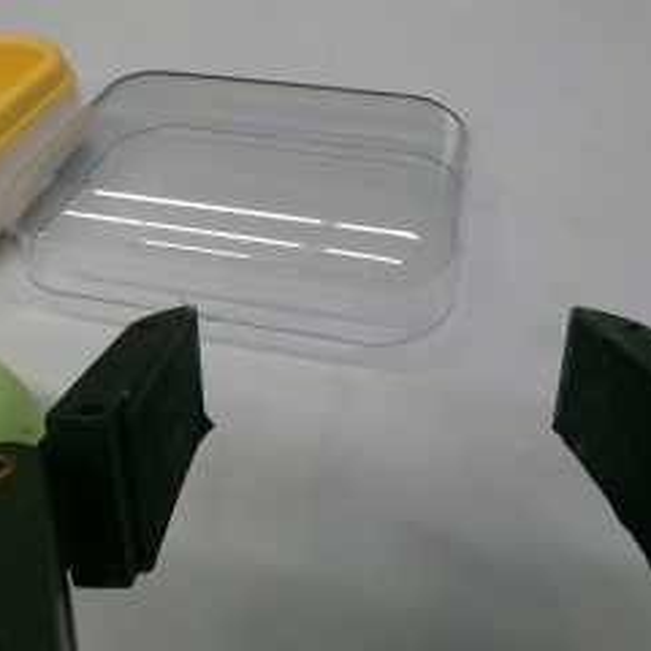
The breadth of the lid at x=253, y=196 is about 13.4 cm.
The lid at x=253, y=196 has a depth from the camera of 19.9 cm.
